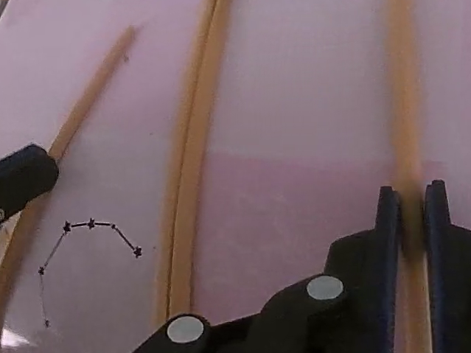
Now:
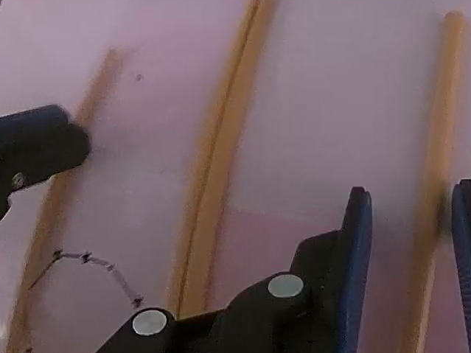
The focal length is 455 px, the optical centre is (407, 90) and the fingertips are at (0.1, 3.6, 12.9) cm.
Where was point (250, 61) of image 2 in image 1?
[217, 35]
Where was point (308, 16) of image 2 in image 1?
out of view
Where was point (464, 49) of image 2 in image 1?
out of view
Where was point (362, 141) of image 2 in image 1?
[317, 83]
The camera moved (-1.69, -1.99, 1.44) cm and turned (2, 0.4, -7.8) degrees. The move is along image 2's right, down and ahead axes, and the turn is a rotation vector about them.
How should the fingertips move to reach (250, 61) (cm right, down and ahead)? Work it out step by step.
Match in image 1: (217, 35)
Lens distortion: too large to triangulate
Estimated depth ≈ 16.4 cm
Right of the camera ≈ -5.9 cm
Down from the camera ≈ -1.1 cm
Offset = (right, down, depth) - fingertips = (-5.9, -1.1, 16.4) - (0.1, 3.6, 12.9) = (-6.0, -4.7, 3.5) cm
Would the fingertips close on that exact spot? no
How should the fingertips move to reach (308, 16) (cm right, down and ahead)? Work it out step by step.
Match in image 1: out of view, so can't triangulate
Estimated depth ≈ 17.4 cm
Right of the camera = (x - centre x) * depth / focal length = (308 - 407) * 17.4 / 455 = -3.8 cm
Down from the camera = (y - centre y) * depth / focal length = (16 - 90) * 17.4 / 455 = -2.8 cm
Offset = (right, down, depth) - fingertips = (-3.8, -2.8, 17.4) - (0.1, 3.6, 12.9) = (-3.9, -6.4, 4.5) cm
Would the fingertips close on that exact spot? no
